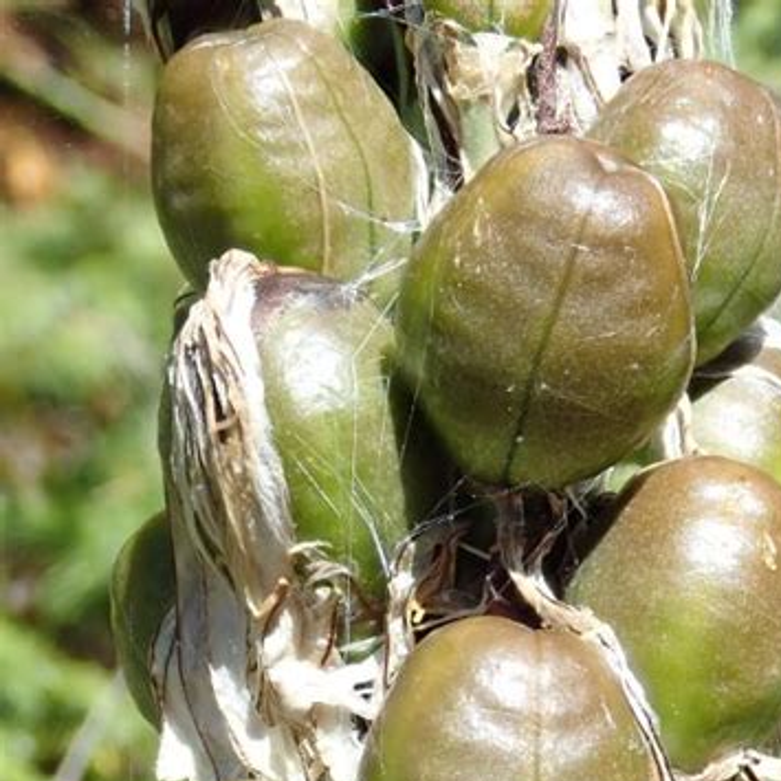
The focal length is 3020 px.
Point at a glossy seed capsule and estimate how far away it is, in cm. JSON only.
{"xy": [344, 427], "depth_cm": 11.6}
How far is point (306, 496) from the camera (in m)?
0.117
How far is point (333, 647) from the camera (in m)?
0.120
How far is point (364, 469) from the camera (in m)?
0.117
